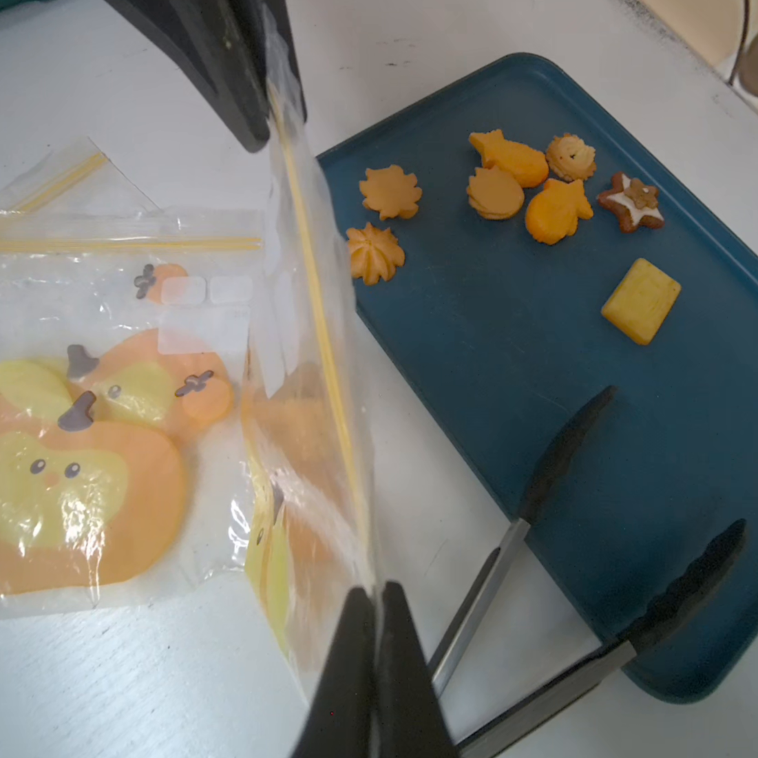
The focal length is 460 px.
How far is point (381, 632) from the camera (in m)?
0.080
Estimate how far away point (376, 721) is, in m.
0.070
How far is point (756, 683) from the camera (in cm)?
25.7
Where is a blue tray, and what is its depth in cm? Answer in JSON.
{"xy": [749, 423], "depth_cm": 30.8}
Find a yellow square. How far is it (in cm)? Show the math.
Location: (639, 305)
Edge pixels: (618, 285), (664, 317)
Span in pixels = √((664 - 618)² + (317 - 285)²) = 56 px
Physical span ≈ 3.6 cm
Depth = focal length × physical span / span in pixels = 460 × 3.6 / 56 = 29.6 cm
